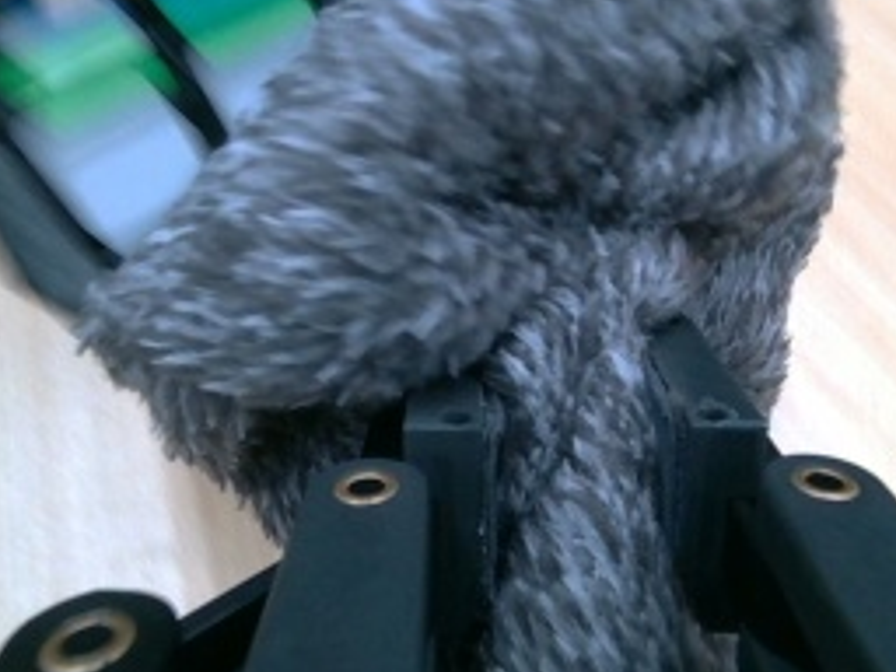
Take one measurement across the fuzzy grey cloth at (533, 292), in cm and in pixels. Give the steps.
True size ~ 8.4 cm
Opposite edges: (156, 230), (785, 334)
Size in pixels = sqrt((785 - 156)**2 + (334 - 230)**2) = 638 px
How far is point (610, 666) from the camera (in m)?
0.073
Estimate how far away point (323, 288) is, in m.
0.078
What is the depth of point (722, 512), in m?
0.075
